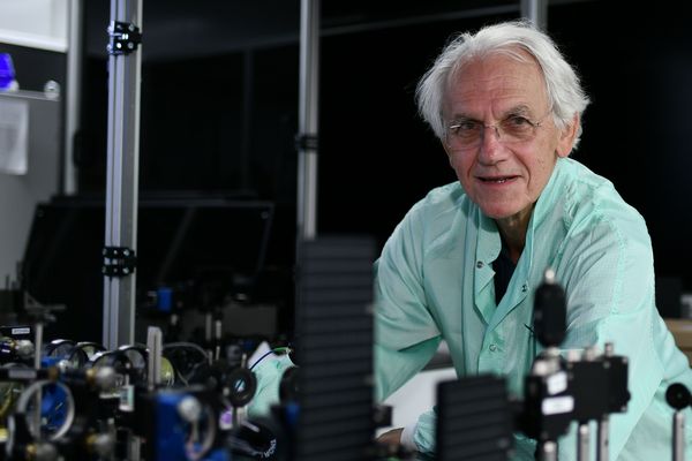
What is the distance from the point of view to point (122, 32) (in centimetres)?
213

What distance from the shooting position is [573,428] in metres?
1.22

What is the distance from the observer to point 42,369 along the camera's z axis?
1.16 metres

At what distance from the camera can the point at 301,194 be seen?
3.02 metres

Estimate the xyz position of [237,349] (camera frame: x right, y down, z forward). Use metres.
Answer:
(-0.27, 0.30, 2.37)

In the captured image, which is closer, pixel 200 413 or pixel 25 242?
pixel 200 413

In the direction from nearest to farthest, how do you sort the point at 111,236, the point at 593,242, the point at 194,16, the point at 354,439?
the point at 354,439 → the point at 593,242 → the point at 111,236 → the point at 194,16

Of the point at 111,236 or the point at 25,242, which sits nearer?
the point at 111,236

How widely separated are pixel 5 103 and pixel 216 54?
1.33m

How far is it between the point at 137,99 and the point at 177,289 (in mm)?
741

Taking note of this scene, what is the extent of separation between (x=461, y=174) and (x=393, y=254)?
265 millimetres

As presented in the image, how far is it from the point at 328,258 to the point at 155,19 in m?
3.44

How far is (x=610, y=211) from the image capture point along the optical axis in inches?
59.9

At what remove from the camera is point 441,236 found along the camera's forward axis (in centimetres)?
180

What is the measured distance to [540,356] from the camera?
1008mm

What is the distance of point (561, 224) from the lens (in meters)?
1.60

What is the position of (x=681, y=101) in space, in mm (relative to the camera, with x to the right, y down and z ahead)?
(1148, -441, 3252)

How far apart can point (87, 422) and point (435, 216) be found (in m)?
0.91

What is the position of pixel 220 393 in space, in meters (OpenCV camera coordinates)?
(-0.15, 0.19, 1.12)

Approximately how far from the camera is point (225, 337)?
8.68 ft

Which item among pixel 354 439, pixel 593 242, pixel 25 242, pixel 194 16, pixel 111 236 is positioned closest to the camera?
pixel 354 439

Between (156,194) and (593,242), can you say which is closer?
(593,242)

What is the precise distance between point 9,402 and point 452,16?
2823 mm
